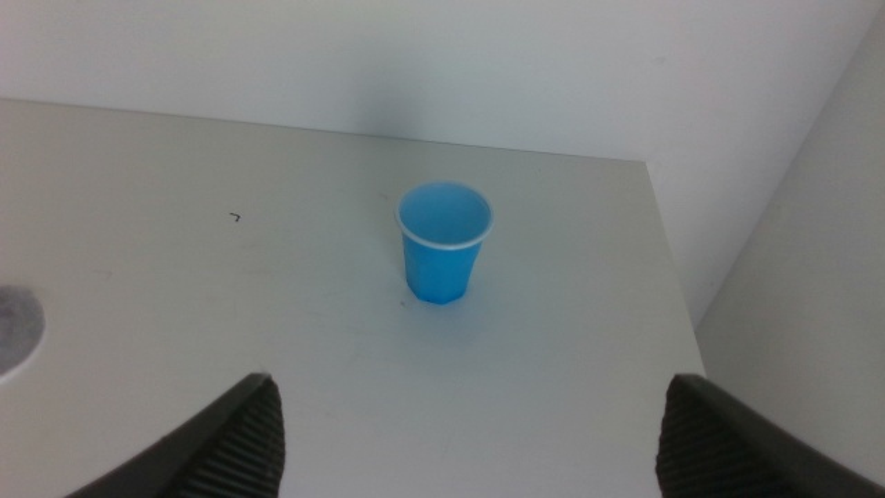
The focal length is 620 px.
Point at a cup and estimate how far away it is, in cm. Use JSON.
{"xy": [444, 212], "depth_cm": 46.5}
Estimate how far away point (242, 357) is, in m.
0.437
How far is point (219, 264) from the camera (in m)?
0.495
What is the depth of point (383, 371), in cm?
43.6
